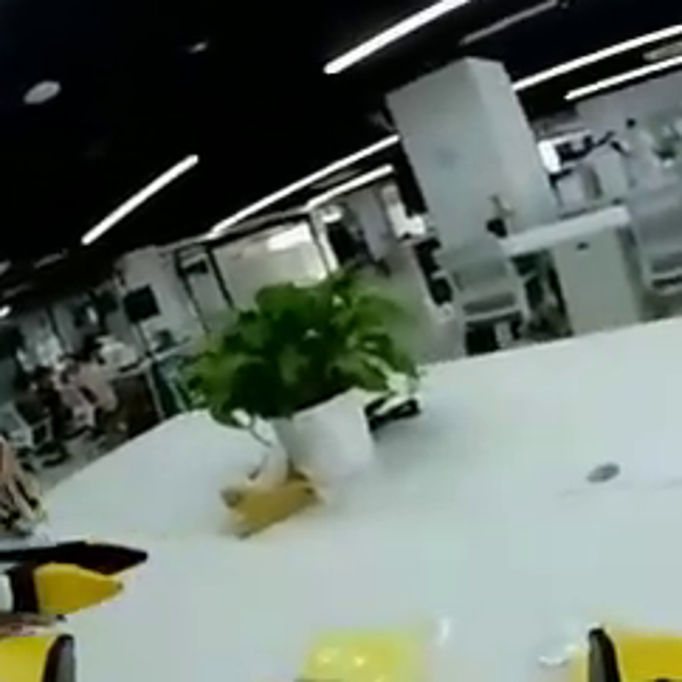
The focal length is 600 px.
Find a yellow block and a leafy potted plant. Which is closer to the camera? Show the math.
Yellow block: at (362, 677), depth ≈ 40.4 cm
Leafy potted plant: at (300, 362), depth ≈ 82.3 cm
Comparison: 40.4 < 82.3
Closer: yellow block
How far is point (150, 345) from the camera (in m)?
5.768
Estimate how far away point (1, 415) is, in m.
5.389
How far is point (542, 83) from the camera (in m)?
5.481
